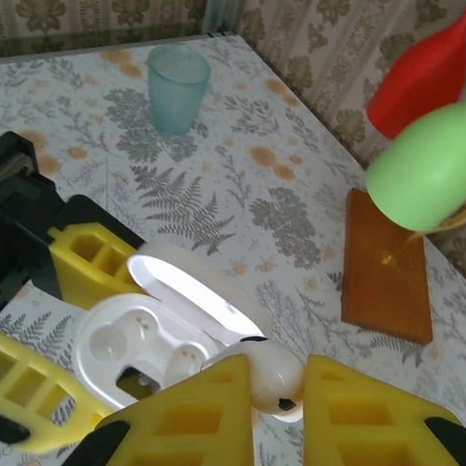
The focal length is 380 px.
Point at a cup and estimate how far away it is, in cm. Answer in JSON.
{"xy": [178, 78], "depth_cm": 47.9}
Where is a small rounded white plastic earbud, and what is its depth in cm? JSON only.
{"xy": [278, 371], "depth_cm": 8.4}
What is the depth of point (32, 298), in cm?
36.4
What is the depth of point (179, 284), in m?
0.14
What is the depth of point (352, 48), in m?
0.59
